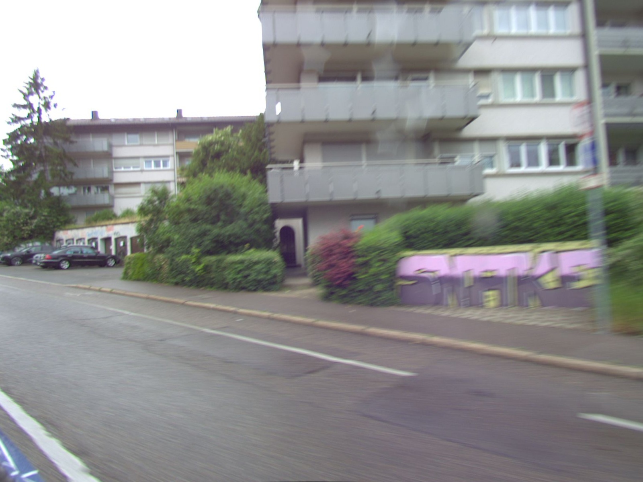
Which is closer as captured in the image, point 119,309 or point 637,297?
point 637,297

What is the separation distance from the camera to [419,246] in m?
10.0

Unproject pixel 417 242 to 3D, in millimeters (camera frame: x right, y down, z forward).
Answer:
(2392, 43, 10073)

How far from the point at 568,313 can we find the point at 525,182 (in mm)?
10447

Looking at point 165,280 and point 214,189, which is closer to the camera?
point 214,189

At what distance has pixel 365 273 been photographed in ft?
30.4

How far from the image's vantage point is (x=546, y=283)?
7.80 metres

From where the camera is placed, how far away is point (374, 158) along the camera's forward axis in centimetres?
1603

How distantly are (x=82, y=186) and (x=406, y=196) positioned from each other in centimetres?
4166

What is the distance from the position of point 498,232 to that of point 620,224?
84.0 inches

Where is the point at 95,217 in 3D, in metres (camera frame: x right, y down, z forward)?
(-22.74, -2.36, 39.99)

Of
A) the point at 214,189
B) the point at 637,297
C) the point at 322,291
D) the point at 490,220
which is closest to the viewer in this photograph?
the point at 637,297

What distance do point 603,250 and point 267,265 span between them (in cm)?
847

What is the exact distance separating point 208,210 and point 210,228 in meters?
0.63

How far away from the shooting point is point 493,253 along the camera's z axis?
27.6 feet

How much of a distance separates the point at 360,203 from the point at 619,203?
861 centimetres

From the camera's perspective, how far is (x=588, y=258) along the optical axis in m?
7.41

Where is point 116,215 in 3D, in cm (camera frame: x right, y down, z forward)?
(-2261, -273, 4388)

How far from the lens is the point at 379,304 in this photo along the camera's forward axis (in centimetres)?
910

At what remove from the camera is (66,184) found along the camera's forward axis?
39.2 m

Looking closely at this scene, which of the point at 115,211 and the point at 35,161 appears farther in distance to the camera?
the point at 115,211

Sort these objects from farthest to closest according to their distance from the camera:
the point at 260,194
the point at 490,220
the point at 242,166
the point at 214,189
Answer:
the point at 242,166, the point at 260,194, the point at 214,189, the point at 490,220

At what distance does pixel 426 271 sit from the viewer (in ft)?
30.2
